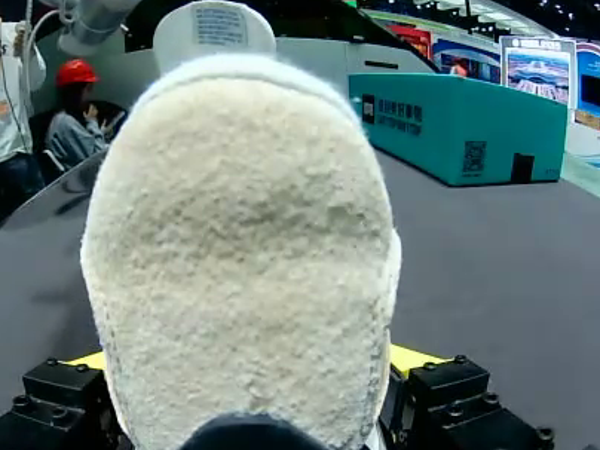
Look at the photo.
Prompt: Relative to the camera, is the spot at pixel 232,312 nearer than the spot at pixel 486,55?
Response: yes

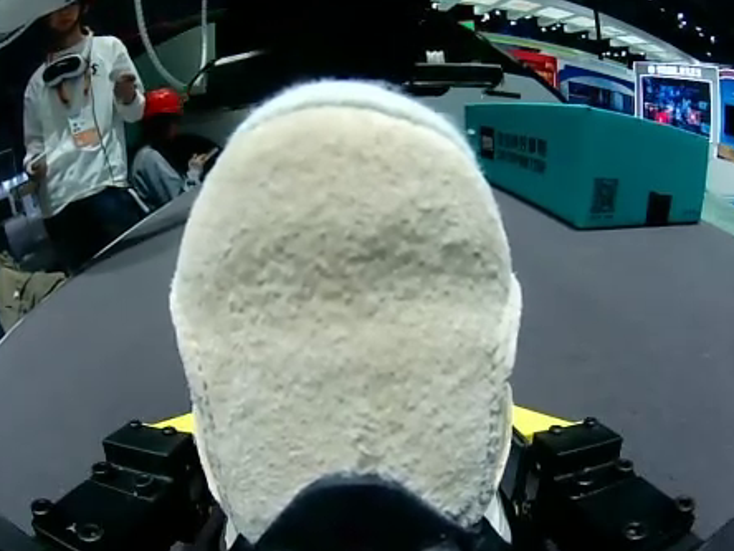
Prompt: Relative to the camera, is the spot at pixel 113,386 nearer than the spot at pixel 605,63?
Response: yes

